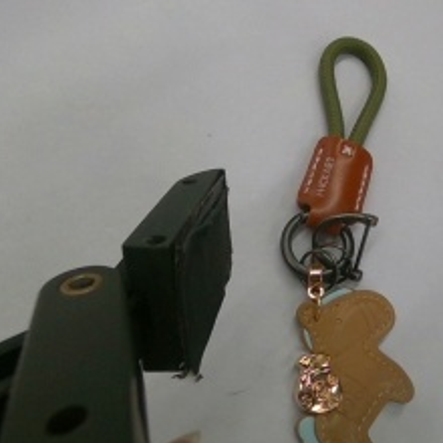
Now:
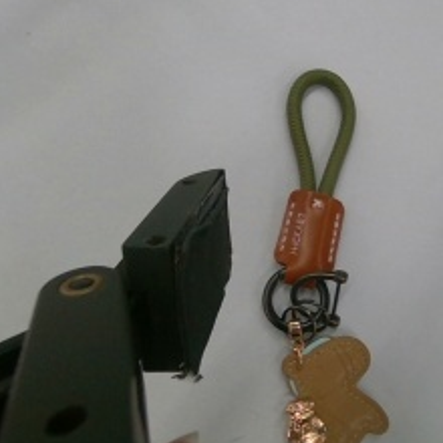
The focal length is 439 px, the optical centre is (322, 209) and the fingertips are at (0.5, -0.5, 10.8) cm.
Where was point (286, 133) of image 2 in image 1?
[316, 90]
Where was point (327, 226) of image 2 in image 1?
[355, 174]
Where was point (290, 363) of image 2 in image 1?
[307, 311]
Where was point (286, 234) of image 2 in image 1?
[312, 178]
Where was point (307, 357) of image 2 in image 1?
[325, 307]
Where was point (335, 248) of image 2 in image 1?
[362, 198]
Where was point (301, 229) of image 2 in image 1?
[329, 172]
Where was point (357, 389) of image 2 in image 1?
[379, 350]
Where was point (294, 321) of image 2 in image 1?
[314, 268]
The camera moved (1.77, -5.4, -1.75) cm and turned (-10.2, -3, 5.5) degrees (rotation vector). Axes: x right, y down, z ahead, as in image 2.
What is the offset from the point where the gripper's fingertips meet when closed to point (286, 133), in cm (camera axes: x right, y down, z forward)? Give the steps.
Match in image 1: (316, 90)
Lens distortion: small
Without the rotation = (316, 90) rotated by (10.2, 3, -5.5) degrees = (323, 1)
Disparity in y = 1 - 133 = -132 px
Pixels from centre = 1 - 209 = -208 px
Depth = (focal length × move down - pixels from centre × move ahead) / disparity = (439 × (-5.4) - (-208) × (-1.75)) / (-132) = (-2370.6 - 364) / (-132) = -2734.6 / (-132) = 20.7 cm
Right of the camera = (x - centre x) × depth / focal length = (286 - 322) × 20.7 / 439 = -1.7 cm
Down from the camera = (y - centre y) × depth / focal length = (133 - 209) × 20.7 / 439 = -3.6 cm
Offset = (right, down, depth) - fingertips = (-1.7, -3.6, 20.7) - (0.5, -0.5, 10.8) = (-2.2, -3.1, 9.9) cm
Between the fingers? no
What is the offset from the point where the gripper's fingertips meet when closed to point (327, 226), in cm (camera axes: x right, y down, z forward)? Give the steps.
Match in image 1: (355, 174)
Lens distortion: small
Without the rotation = (355, 174) rotated by (10.2, 3, -5.5) degrees = (372, 89)
Disparity in y = 89 - 226 = -137 px
Pixels from centre = 89 - 209 = -120 px
Depth = (focal length × move down - pixels from centre × move ahead) / disparity = (439 × (-5.4) - (-120) × (-1.75)) / (-137) = (-2370.6 - 210) / (-137) = -2580.6 / (-137) = 18.8 cm
Right of the camera = (x - centre x) × depth / focal length = (327 - 322) × 18.8 / 439 = 0.2 cm
Down from the camera = (y - centre y) × depth / focal length = (226 - 209) × 18.8 / 439 = 0.7 cm
Offset = (right, down, depth) - fingertips = (0.2, 0.7, 18.8) - (0.5, -0.5, 10.8) = (-0.3, 1.2, 8.0) cm
Between the fingers? no
